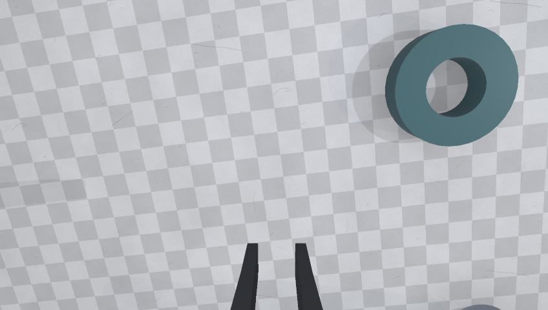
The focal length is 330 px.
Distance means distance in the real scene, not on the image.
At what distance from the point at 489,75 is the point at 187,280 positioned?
0.752 feet

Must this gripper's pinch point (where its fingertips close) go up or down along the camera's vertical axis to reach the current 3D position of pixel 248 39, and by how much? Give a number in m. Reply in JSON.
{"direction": "up", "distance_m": 0.101}

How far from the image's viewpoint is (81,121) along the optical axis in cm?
20.9

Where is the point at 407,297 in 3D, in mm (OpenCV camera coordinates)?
(94, 100, 230)

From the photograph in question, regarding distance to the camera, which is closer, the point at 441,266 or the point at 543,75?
the point at 543,75

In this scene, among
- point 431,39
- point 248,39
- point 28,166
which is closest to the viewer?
point 431,39

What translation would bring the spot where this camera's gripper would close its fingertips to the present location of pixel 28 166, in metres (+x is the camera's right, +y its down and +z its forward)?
(-0.165, -0.024, 0.115)

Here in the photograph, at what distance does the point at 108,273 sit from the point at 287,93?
18.1 centimetres

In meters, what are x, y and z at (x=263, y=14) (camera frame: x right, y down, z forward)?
(-0.006, -0.082, 0.190)

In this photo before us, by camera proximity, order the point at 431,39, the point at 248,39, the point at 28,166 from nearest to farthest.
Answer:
the point at 431,39
the point at 248,39
the point at 28,166

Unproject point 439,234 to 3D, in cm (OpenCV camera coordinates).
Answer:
(11.1, 5.3, 21.8)

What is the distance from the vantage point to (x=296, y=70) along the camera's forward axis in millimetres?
197

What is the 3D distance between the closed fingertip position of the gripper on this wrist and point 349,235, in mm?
129

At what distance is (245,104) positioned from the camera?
0.203 metres

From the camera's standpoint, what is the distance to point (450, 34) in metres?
0.171

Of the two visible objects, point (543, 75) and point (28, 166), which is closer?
point (543, 75)

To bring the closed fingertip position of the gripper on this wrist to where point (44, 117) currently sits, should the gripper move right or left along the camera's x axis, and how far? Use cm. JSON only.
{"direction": "left", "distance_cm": 14.8}

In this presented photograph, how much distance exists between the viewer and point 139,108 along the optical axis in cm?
20.6

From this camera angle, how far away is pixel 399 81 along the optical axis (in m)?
0.178

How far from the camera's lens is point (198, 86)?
0.201 meters

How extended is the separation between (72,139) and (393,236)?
221 mm

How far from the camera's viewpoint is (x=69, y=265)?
0.769 ft

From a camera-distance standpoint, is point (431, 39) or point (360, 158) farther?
point (360, 158)

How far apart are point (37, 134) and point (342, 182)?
20.0 centimetres

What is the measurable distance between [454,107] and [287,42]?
0.109m

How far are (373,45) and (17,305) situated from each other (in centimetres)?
31.1

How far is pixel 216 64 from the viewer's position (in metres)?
0.198
